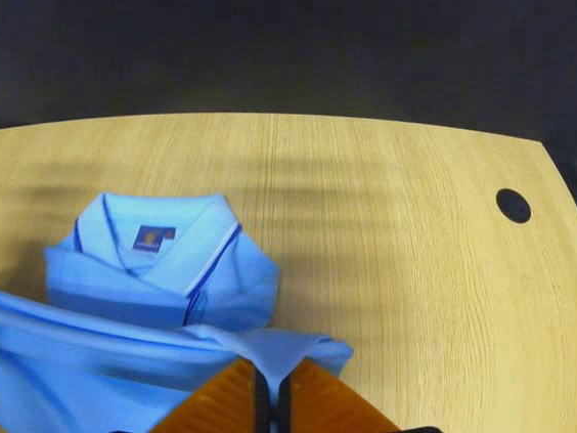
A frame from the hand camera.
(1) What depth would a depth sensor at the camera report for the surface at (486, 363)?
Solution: roughly 228 millimeters
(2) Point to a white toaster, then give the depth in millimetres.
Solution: not in view
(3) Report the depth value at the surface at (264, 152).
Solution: roughly 385 millimeters
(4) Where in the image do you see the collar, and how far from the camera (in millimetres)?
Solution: (209, 241), 286 millimeters
